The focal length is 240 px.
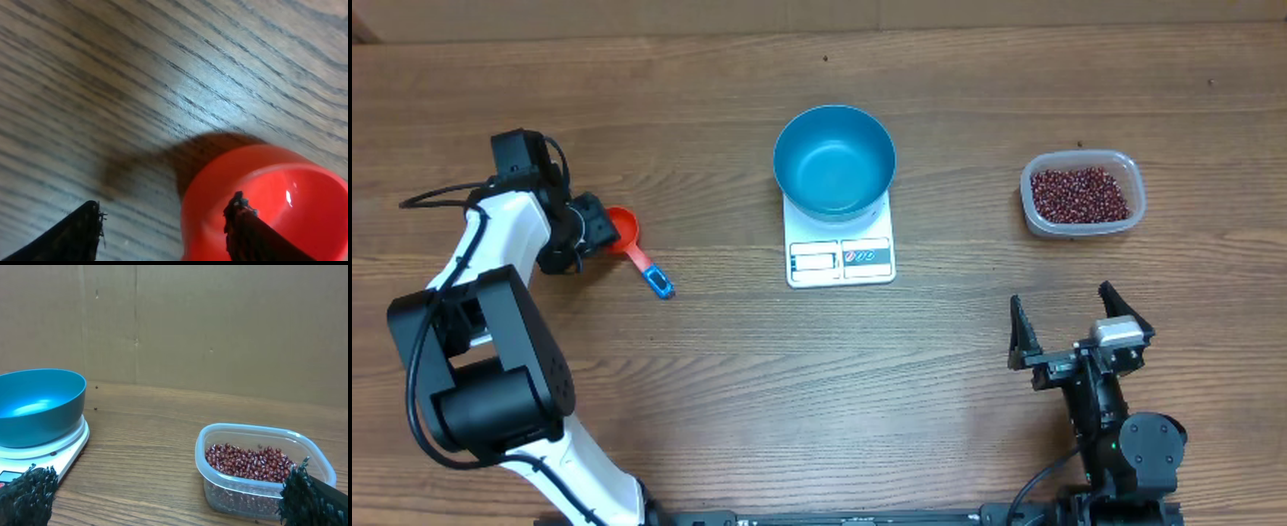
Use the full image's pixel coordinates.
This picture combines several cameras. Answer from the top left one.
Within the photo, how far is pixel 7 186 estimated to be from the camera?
0.102 meters

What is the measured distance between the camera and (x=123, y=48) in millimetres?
96

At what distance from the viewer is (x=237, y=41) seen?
0.330 ft

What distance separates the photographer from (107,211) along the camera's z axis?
0.109 metres

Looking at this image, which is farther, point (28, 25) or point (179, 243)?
point (179, 243)

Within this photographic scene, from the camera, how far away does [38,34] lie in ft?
0.299

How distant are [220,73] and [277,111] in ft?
0.106

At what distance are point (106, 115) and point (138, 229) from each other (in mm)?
57

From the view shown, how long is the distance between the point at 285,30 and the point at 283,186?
69 millimetres

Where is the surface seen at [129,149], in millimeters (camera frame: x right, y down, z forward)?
(-20, 9, 104)

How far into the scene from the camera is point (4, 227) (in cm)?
10.5

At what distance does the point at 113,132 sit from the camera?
10.2 centimetres

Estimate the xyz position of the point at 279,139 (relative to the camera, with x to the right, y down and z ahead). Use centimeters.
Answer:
(4.9, 0.4, 11.2)

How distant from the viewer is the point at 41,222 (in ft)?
0.350

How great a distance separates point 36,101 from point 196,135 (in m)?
0.070

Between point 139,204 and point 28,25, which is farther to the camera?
point 139,204

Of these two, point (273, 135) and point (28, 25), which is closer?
point (28, 25)
